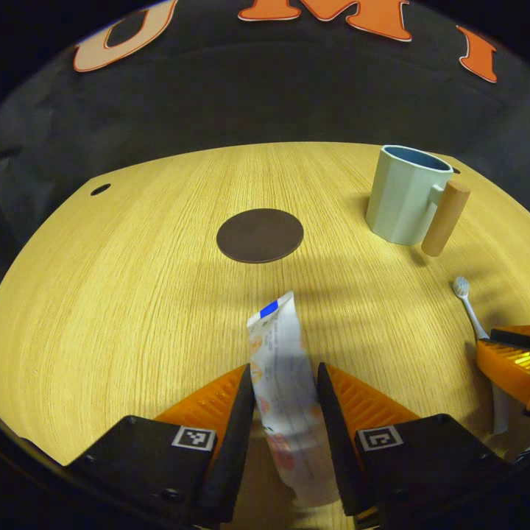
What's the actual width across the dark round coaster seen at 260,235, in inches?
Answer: approx. 3.6 inches
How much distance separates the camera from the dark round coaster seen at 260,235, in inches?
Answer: approx. 9.5 inches
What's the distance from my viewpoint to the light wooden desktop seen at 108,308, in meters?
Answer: approx. 0.181 meters
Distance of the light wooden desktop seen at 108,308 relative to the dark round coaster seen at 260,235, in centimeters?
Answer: approx. 17.9 centimeters
